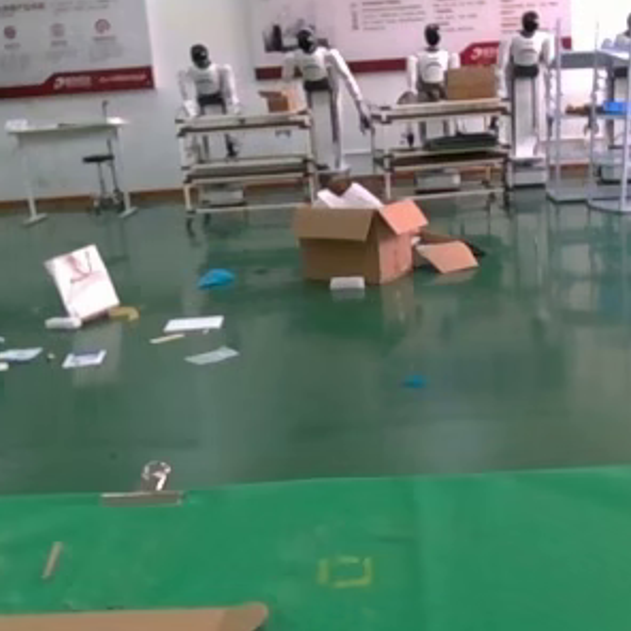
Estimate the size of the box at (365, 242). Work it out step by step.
True size ~ 59.0 cm
Edges: (302, 247), (411, 240)
Size in pixels = sqrt((411 - 302)**2 + (247 - 240)**2) = 109 px
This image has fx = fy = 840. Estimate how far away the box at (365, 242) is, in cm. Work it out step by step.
Distance from the camera = focal length * true size / size in pixels = 840 * 59.0 / 109 = 454.7 cm
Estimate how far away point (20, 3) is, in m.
6.13
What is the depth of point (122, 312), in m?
4.39
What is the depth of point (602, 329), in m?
3.91
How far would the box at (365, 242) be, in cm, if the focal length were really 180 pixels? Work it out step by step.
Distance from the camera = focal length * true size / size in pixels = 180 * 59.0 / 109 = 97.4 cm
